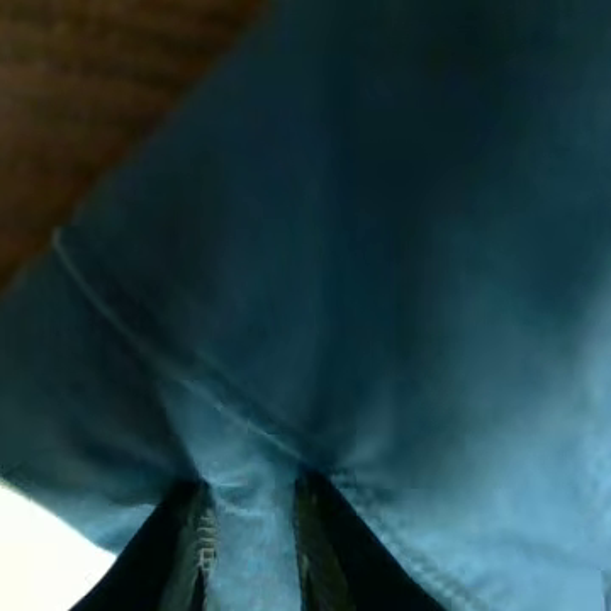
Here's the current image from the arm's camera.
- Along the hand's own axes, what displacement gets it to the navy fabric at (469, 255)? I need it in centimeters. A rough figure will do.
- 4 cm to the right, then 4 cm up, then 2 cm forward
